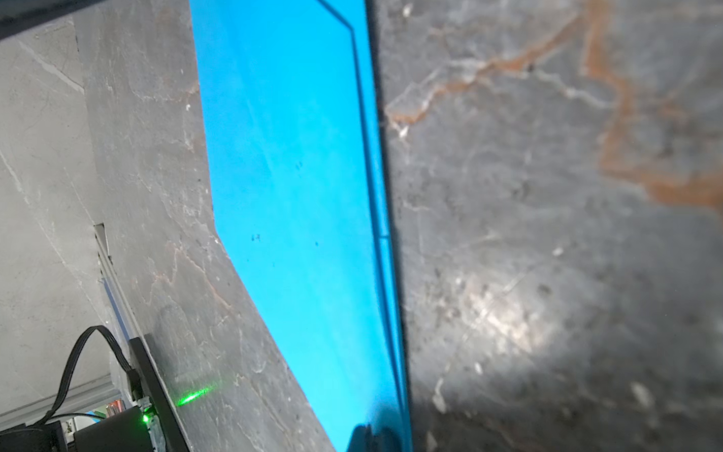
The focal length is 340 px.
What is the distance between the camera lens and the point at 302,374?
0.395ft

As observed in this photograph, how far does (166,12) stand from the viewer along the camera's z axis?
16.7 cm

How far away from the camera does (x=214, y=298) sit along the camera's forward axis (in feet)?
0.59

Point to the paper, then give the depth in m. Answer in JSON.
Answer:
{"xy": [289, 206], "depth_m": 0.110}

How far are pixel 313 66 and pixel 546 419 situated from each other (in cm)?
9.0

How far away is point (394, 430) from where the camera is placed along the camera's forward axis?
0.09 meters

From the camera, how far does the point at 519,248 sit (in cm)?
5.9

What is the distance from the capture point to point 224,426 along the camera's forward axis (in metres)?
0.20

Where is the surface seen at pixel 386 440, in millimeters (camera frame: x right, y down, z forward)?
(6, 50, 82)

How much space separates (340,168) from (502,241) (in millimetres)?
44

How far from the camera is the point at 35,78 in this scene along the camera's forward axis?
415 millimetres

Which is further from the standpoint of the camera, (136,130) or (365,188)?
(136,130)

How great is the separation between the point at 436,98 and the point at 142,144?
232mm

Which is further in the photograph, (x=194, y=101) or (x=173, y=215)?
(x=173, y=215)

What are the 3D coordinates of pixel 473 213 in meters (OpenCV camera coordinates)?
(0.021, -0.002, 0.065)

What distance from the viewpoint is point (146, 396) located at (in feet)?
1.12

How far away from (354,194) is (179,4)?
128 millimetres

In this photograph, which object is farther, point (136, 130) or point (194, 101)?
point (136, 130)
